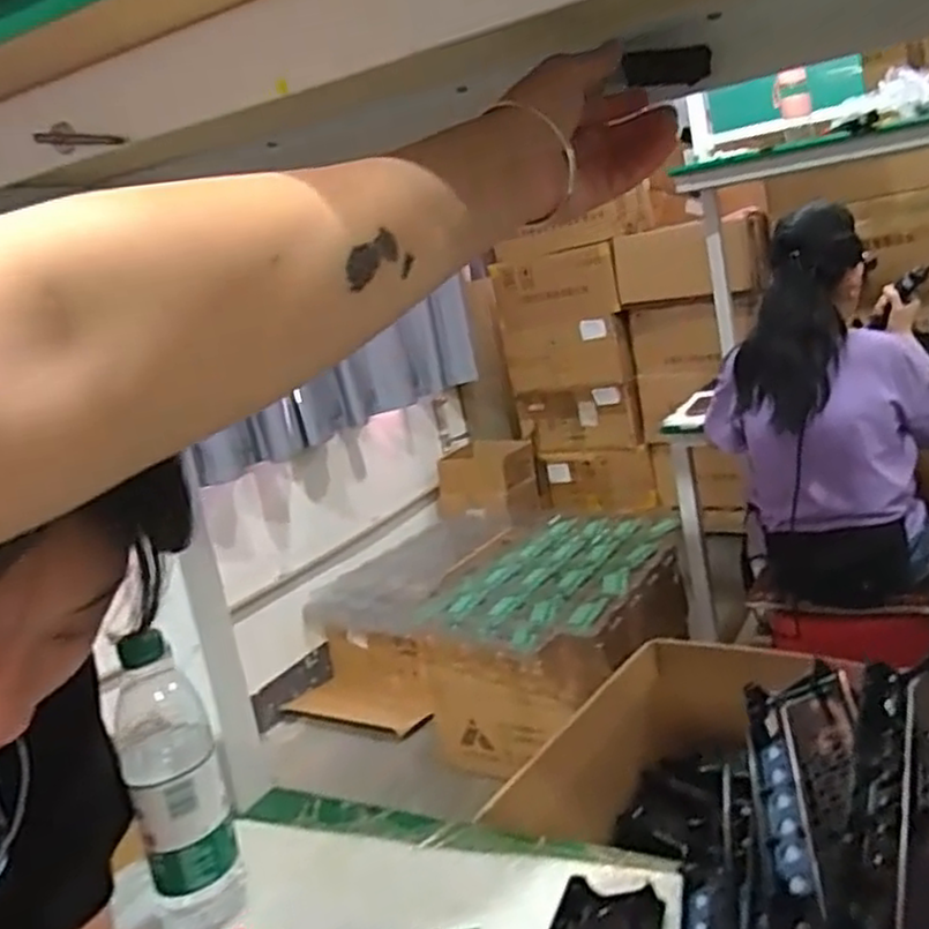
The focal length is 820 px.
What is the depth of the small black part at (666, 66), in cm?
48.2
